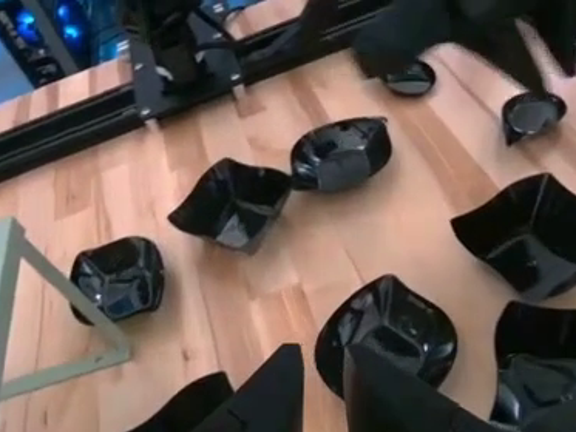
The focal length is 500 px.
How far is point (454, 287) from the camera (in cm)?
36.3
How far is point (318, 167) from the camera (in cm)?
44.6
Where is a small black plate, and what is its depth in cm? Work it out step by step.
Location: (340, 155)
Edge pixels: (293, 165), (391, 145)
Span in the image = sqrt((391 - 293)**2 + (165 - 145)**2) = 100 px
Physical span ~ 8.8 cm
Depth = focal length * physical span / span in the image = 500 * 8.8 / 100 = 44.0 cm
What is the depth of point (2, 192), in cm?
58.0
